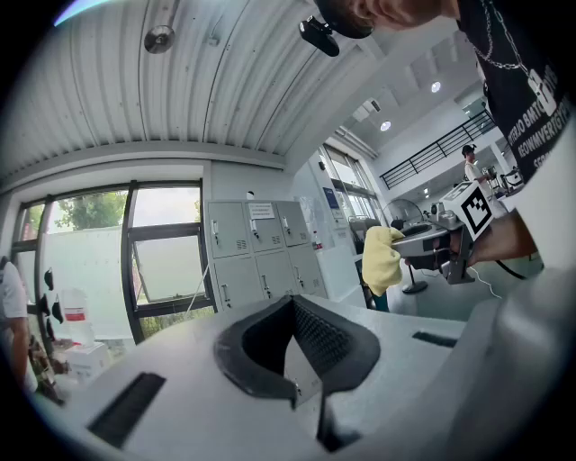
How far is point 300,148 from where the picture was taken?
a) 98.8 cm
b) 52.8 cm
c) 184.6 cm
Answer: c) 184.6 cm
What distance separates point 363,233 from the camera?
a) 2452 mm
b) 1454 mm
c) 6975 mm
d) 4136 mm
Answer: a) 2452 mm
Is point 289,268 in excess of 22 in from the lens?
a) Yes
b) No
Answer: a) Yes
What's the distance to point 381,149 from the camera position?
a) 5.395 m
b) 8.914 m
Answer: a) 5.395 m
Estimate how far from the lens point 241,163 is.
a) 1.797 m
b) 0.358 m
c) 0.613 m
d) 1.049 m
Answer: a) 1.797 m
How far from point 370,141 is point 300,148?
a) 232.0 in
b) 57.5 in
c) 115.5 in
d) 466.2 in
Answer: a) 232.0 in
